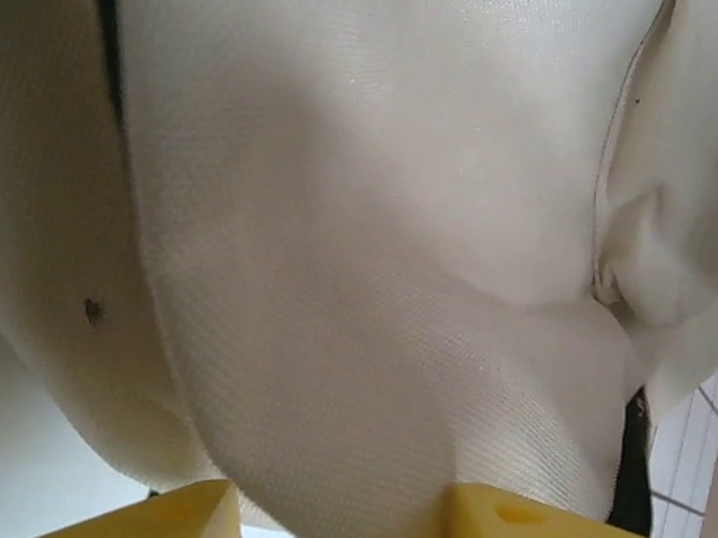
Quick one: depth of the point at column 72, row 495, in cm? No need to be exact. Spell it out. eleven centimetres
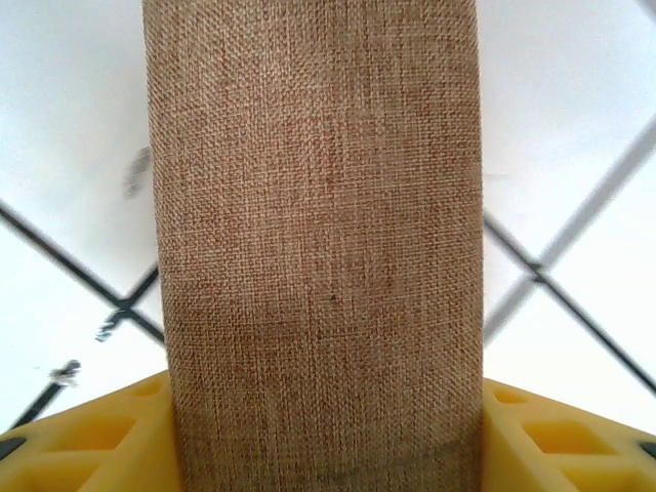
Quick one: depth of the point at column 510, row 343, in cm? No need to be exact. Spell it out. fifteen centimetres
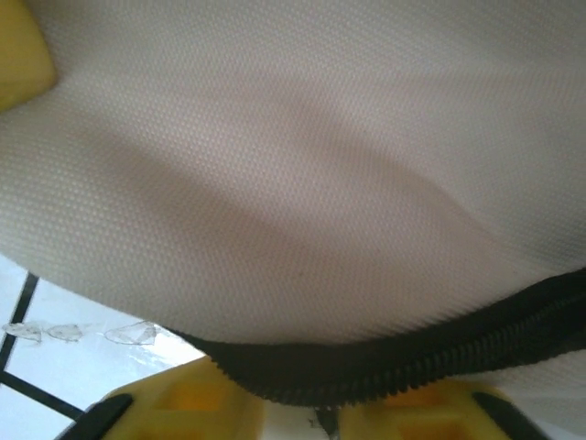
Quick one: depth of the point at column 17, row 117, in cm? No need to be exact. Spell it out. six centimetres
